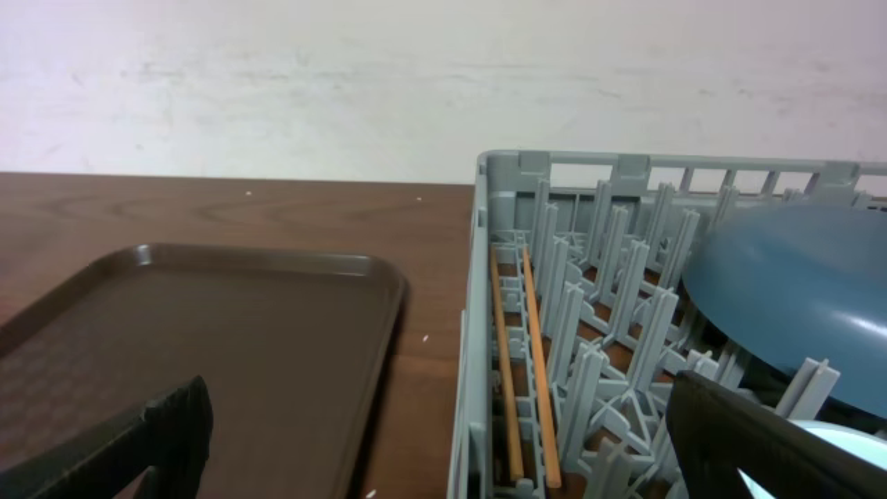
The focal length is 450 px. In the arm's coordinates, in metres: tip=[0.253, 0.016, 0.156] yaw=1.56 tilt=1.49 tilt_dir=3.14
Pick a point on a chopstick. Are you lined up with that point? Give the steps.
Chopstick: at (516, 463)
Spot straight below the gripper: below the picture
Gap right in the picture ≈ 0.037 m
Gap up in the picture ≈ 0.088 m
Picture right, in the arm's axes = (cos(yaw), sin(yaw)) = (cos(1.56), sin(1.56)) = (0.011, 1.000)
Picture up, in the arm's axes = (-sin(yaw), cos(yaw)) = (-1.000, 0.011)
Move = gap right × picture right + gap up × picture up = 0.037 × (0.011, 1.000) + 0.088 × (-1.000, 0.011) = (-0.088, 0.038) m
New position = tip + move = (0.253, 0.016) + (-0.088, 0.038) = (0.165, 0.054) m
Distance to move = √((-0.088)² + 0.038²) = 0.096 m
Lined up (within 0.02 m)? 0.096 ≥ 0.02, so no
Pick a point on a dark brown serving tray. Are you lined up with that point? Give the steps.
Dark brown serving tray: at (269, 320)
Spot straight below the gripper: below the picture
Gap right in the picture ≈ -0.146 m
Gap up in the picture ≈ 0.227 m
Picture right, in the arm's axes = (cos(yaw), sin(yaw)) = (cos(1.56), sin(1.56)) = (0.011, 1.000)
Picture up, in the arm's axes = (-sin(yaw), cos(yaw)) = (-1.000, 0.011)
Move = gap right × picture right + gap up × picture up = -0.146 × (0.011, 1.000) + 0.227 × (-1.000, 0.011) = (-0.229, -0.144) m
New position = tip + move = (0.253, 0.016) + (-0.229, -0.144) = (0.024, -0.128) m
Distance to move = √((-0.229)² + (-0.144)²) = 0.271 m
Lined up (within 0.02 m)? 0.271 ≥ 0.02, so no
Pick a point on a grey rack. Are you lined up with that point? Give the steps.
Grey rack: at (617, 228)
Spot straight below the gripper: below the picture
Gap right in the picture ≈ 0.141 m
Gap up in the picture ≈ 0.267 m
Picture right, in the arm's axes = (cos(yaw), sin(yaw)) = (cos(1.56), sin(1.56)) = (0.011, 1.000)
Picture up, in the arm's axes = (-sin(yaw), cos(yaw)) = (-1.000, 0.011)
Move = gap right × picture right + gap up × picture up = 0.141 × (0.011, 1.000) + 0.267 × (-1.000, 0.011) = (-0.265, 0.144) m
New position = tip + move = (0.253, 0.016) + (-0.265, 0.144) = (-0.012, 0.160) m
Distance to move = √((-0.265)² + 0.144²) = 0.302 m
Lined up (within 0.02 m)? 0.302 ≥ 0.02, so no
